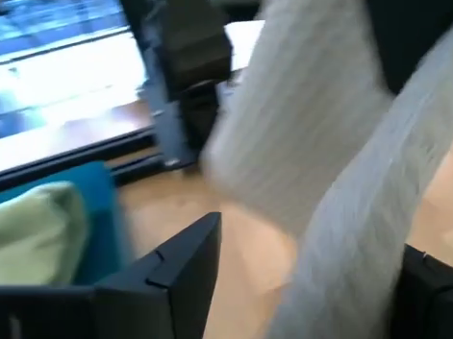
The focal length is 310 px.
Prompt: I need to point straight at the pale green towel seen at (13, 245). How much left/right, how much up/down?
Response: 8.3 inches to the left, then 3.5 inches down

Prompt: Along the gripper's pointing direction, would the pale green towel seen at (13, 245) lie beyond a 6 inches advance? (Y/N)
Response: N

